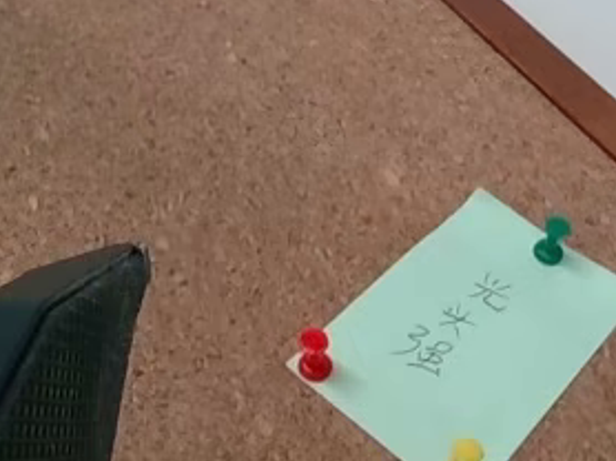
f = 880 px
From this photo, how wide is the green note seen at (468, 340)?
Answer:
2.0 in
what is distance between the green pushpin seen at (557, 229) and the green note seen at (468, 340)
Answer:
1.5 in
